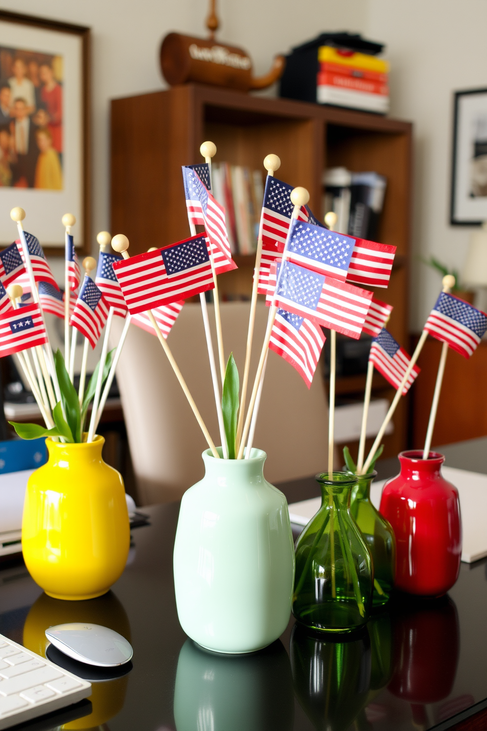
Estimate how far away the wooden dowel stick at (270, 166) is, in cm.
64.3
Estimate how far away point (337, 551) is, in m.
0.70
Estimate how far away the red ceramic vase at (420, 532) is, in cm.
77.7
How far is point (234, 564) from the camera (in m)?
0.65
